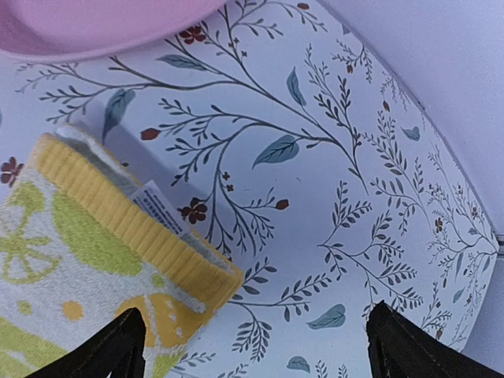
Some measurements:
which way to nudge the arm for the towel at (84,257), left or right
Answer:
Left.
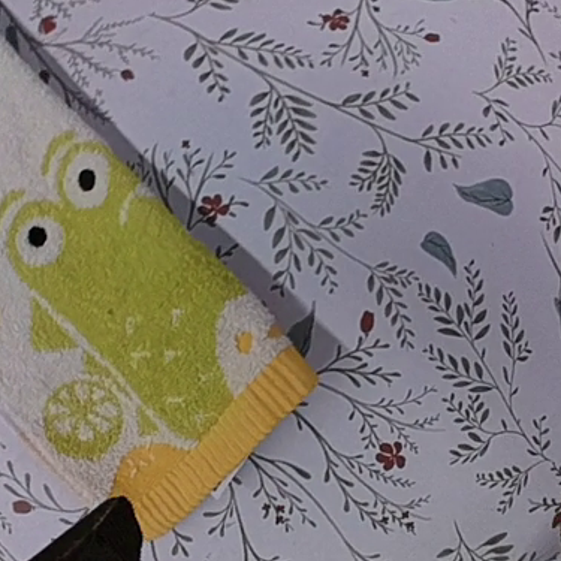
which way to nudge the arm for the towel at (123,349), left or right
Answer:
Left.
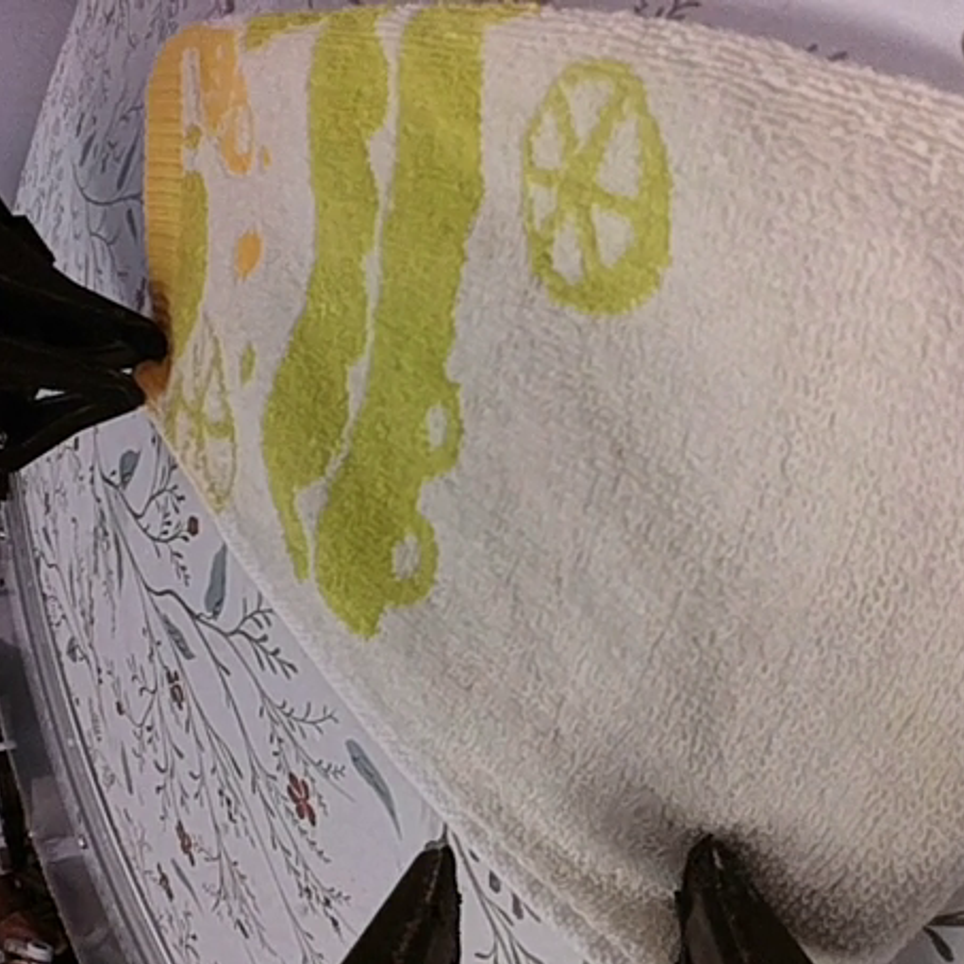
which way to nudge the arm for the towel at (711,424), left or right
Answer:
Right.
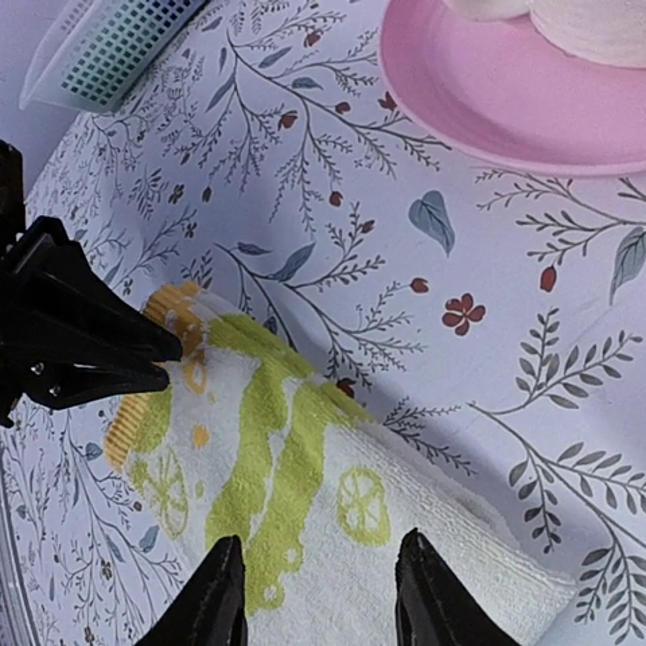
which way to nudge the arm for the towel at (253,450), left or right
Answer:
Left.
